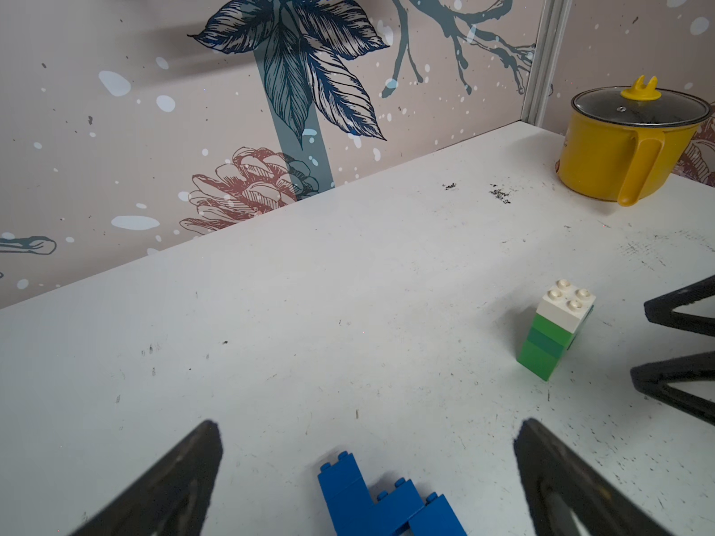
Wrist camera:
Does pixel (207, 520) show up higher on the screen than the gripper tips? No.
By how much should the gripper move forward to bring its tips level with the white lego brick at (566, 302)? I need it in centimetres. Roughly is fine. 15 centimetres from the fingertips.
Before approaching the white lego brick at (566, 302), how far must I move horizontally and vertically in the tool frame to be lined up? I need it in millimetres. It's 169 millimetres to the right and 56 millimetres down in the gripper's frame.
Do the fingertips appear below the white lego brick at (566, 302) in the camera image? Yes.
